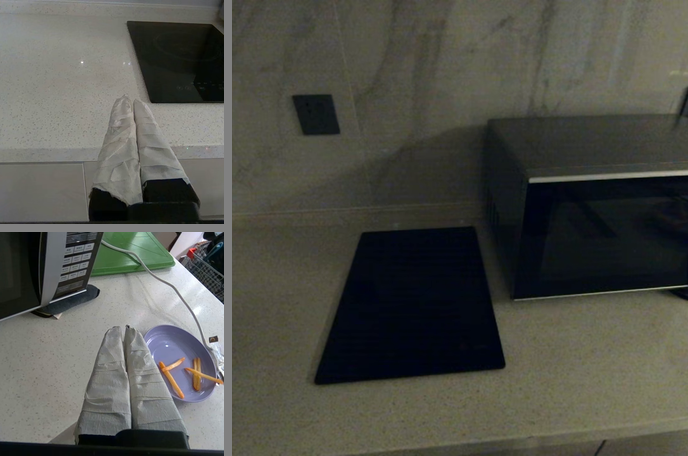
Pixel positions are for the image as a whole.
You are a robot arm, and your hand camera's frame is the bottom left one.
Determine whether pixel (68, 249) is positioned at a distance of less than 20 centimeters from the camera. No
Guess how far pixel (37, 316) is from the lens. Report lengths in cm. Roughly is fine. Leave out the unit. 45
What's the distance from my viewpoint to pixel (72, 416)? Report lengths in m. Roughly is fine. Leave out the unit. 0.35
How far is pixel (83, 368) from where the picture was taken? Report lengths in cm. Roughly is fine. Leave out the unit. 41
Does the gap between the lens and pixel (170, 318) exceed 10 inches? Yes
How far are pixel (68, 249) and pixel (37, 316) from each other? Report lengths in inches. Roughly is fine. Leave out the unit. 7
